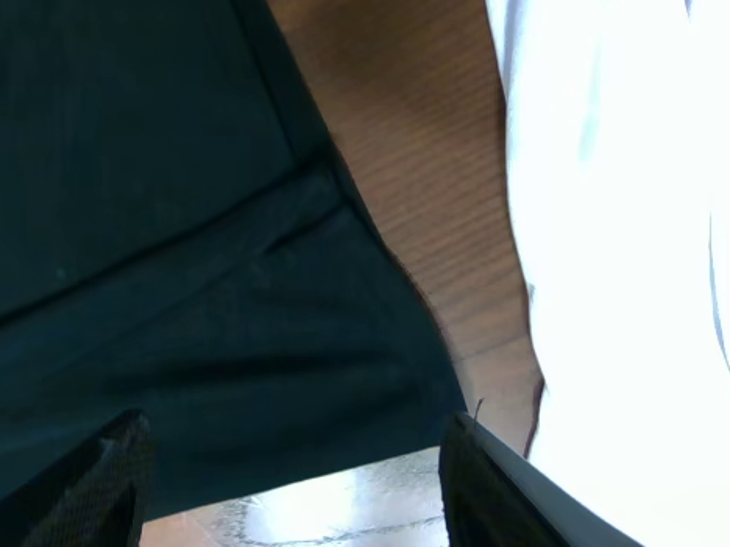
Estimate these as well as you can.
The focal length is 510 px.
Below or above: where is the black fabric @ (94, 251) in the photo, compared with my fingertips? Above.
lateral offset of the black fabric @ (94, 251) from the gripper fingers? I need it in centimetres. Left: 9.9 centimetres.
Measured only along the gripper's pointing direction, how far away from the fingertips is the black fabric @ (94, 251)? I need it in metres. Around 0.153 metres.
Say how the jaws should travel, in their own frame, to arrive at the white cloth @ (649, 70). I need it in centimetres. Right: 13.3 centimetres, up: 5.9 centimetres, forward: 13.2 centimetres.
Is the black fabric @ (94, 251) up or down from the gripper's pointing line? Down.
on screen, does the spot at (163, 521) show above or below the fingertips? Below.
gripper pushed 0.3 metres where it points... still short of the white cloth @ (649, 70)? Nope.
